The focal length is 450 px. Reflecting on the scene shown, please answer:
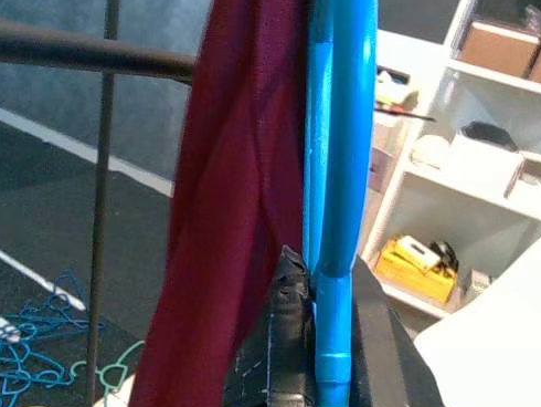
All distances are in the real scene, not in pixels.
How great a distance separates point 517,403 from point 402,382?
962 mm

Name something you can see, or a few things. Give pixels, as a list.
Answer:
- red garment [231, 235]
- blue hanger bar [335, 235]

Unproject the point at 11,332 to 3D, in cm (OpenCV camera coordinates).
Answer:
(-68.4, 34.0, 115.7)

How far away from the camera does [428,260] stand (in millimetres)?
1669

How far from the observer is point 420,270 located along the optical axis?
1657 millimetres

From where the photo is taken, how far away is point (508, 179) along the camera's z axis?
1.517 meters

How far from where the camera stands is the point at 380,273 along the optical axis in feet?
5.621

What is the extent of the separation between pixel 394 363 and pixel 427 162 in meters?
1.682

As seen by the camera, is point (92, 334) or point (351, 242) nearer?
point (351, 242)

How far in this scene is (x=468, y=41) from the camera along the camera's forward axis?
1.478 m

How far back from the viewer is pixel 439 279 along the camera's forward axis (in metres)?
1.636

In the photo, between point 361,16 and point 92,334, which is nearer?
point 361,16

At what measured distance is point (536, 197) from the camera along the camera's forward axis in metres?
1.515

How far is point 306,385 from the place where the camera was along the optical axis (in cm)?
6.5

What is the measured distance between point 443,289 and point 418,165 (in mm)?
463

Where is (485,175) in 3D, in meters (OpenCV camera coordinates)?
(0.736, -0.096, 1.547)
